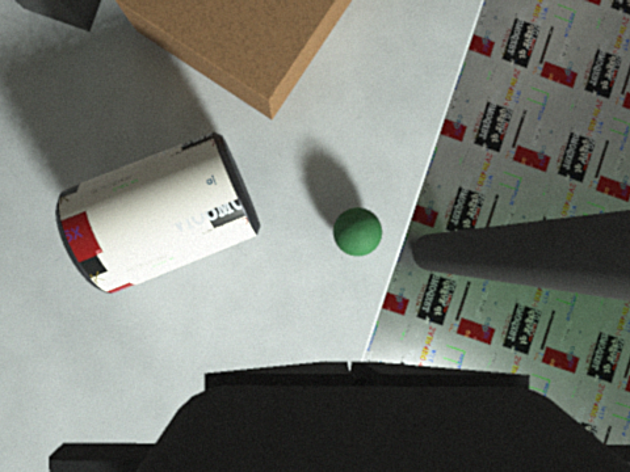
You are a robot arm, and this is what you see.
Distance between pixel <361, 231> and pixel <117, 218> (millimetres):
155 millimetres
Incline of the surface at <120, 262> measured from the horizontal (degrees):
39°
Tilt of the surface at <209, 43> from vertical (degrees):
90°
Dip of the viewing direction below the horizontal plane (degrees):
87°
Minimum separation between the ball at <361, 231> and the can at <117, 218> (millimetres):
52 millimetres
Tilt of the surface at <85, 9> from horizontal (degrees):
90°
